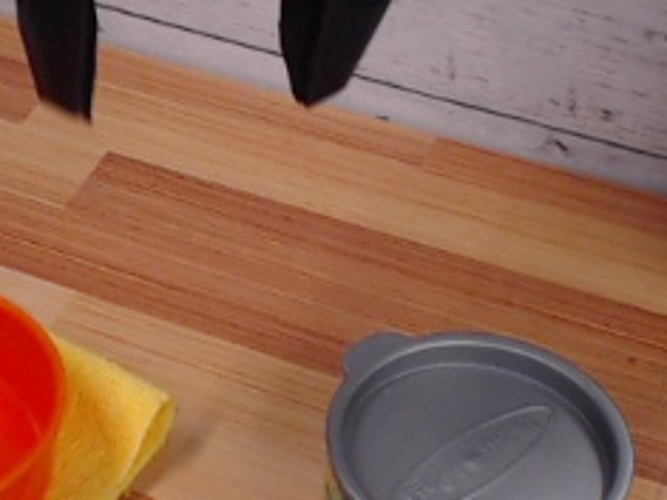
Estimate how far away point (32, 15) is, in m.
0.357
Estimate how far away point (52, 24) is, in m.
0.359
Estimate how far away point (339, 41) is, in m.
0.376
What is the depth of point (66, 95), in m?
0.381
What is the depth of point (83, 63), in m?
0.372
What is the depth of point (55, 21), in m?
0.359
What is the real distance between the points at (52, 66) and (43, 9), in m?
0.019
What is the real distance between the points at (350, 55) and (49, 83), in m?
0.067
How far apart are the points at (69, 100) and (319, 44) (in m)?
0.058
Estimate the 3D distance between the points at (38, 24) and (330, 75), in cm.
7.0
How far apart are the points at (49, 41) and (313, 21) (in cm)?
6.7
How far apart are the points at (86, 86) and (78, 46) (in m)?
0.014
